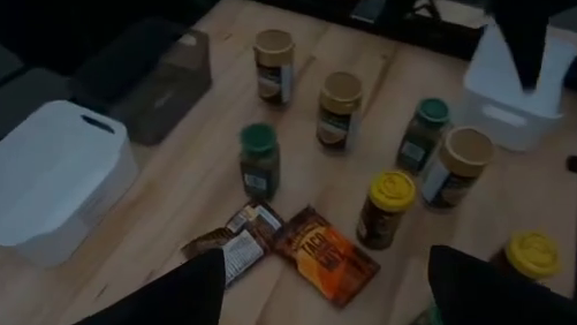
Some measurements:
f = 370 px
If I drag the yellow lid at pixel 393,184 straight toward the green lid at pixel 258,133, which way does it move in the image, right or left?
left

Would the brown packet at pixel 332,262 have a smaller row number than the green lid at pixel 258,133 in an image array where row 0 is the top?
no

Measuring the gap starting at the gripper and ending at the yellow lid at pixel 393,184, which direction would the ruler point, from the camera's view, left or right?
right

